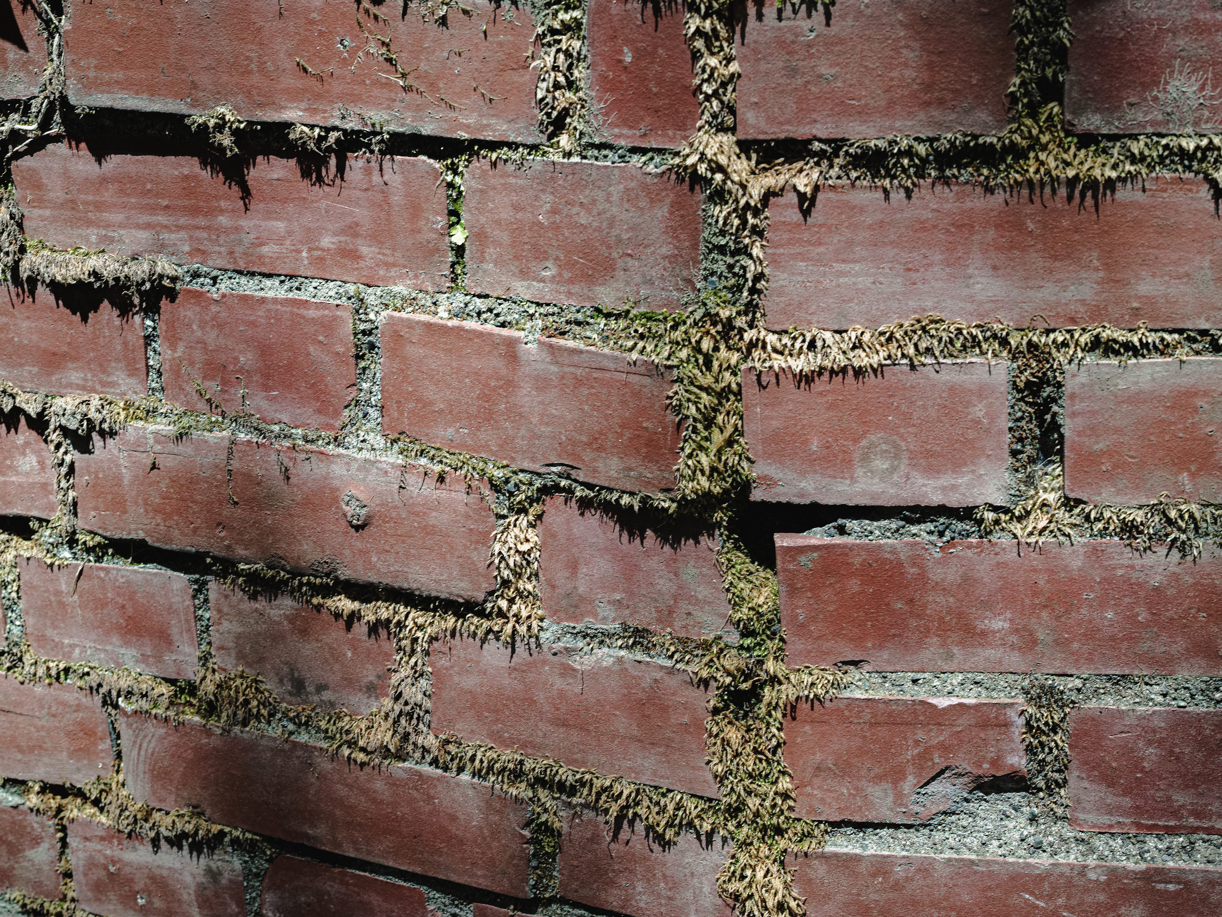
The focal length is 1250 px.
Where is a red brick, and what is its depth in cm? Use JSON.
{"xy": [237, 221], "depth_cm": 58.1}
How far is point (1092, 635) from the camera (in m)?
0.53
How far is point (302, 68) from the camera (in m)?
0.55
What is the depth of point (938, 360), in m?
0.52
